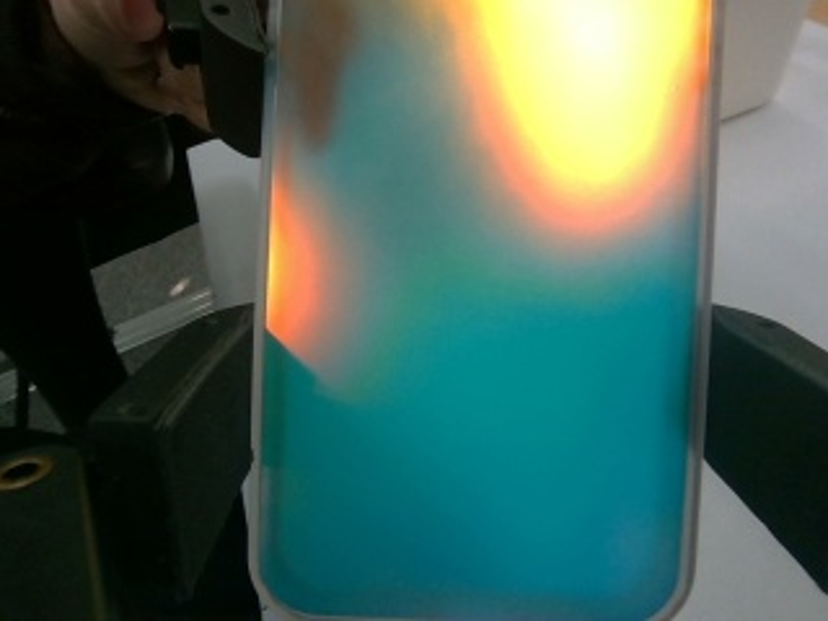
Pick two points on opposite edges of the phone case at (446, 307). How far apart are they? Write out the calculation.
Actual size ≈ 6.6 cm
Edges: (258, 305), (708, 312)
Size in the image = √((708 - 258)² + (312 - 305)²) = 450 px
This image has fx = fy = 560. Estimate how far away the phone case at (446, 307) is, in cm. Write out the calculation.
Depth = focal length × actual size / size in the image = 560 × 6.6 / 450 = 8.2 cm
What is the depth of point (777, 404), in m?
0.074
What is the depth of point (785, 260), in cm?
29.4
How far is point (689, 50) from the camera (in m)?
0.082
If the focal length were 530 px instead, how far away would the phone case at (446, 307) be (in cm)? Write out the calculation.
Depth = focal length × actual size / size in the image = 530 × 6.6 / 450 = 7.8 cm
